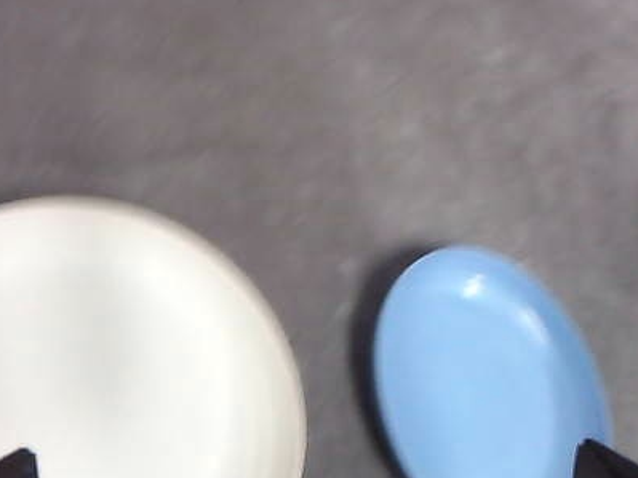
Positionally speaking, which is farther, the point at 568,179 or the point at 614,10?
the point at 614,10

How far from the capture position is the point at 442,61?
61.5 centimetres

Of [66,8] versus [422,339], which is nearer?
[66,8]

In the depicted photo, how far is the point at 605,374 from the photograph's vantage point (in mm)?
566

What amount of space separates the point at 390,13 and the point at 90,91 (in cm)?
28.5

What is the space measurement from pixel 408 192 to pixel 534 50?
27.2cm

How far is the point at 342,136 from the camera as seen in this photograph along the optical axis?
0.509 metres

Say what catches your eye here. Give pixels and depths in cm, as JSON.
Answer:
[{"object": "blue plate", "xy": [490, 400], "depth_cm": 47.2}, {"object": "white plate", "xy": [66, 424], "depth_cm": 32.6}]

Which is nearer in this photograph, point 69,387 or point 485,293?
point 69,387

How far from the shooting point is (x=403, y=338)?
1.467ft

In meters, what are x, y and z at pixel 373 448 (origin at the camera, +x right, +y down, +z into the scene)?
(0.031, 0.121, 0.413)

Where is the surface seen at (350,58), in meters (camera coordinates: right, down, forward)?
(0.024, -0.134, 0.550)

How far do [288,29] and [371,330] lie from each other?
224 mm

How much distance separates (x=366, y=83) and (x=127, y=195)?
0.739 feet

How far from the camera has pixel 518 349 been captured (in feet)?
1.671

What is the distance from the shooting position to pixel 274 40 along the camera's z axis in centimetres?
51.1

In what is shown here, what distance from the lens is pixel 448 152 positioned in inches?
22.39

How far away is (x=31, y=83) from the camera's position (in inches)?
15.40
